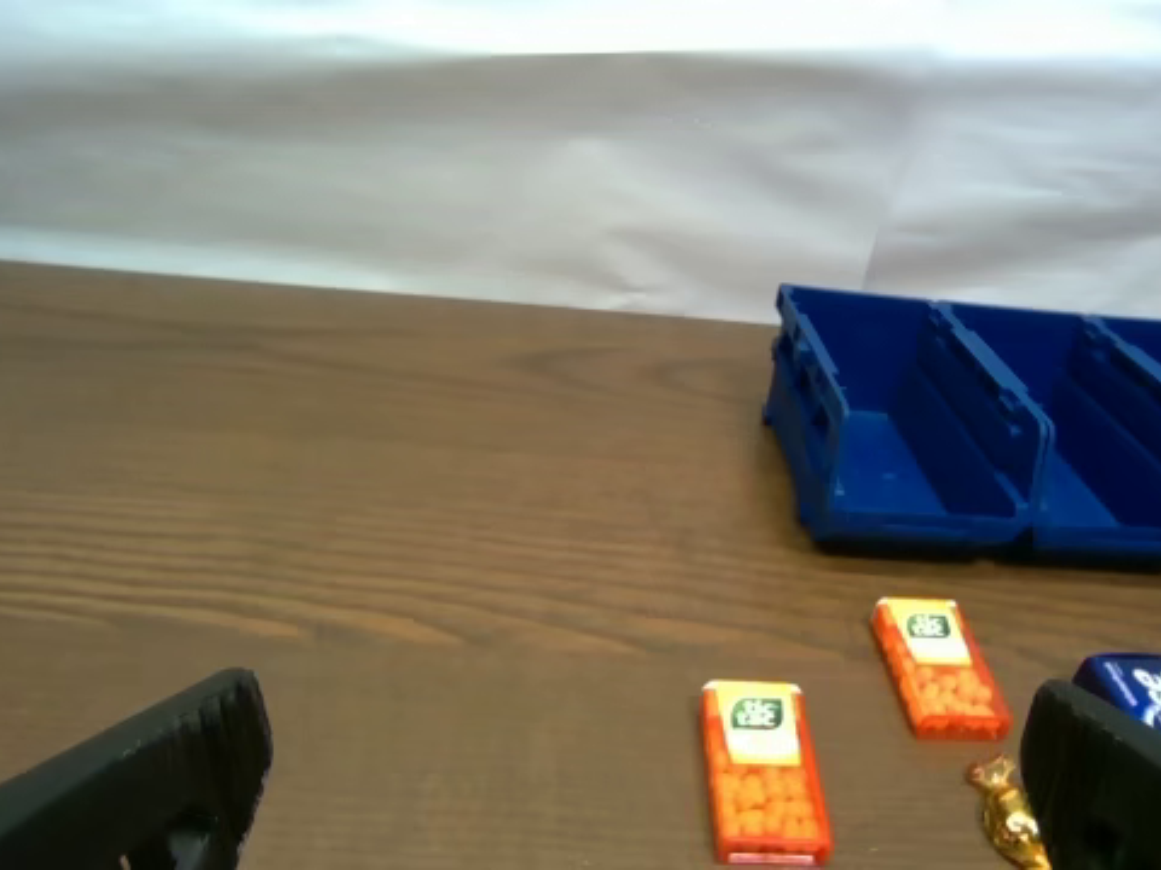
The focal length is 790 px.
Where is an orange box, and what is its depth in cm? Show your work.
Position in the image: (767, 796)
Edge pixels: (711, 779), (816, 767)
Size in pixels = √((816 − 711)² + (779 − 767)²) = 106 px
Actual size ≈ 3.7 cm
Depth = focal length × actual size / size in pixels = 790 × 3.7 / 106 = 27.6 cm
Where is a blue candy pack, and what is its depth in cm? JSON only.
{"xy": [1138, 680], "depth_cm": 30.7}
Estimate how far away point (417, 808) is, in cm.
25.8
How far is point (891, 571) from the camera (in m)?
0.39
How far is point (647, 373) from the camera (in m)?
0.54
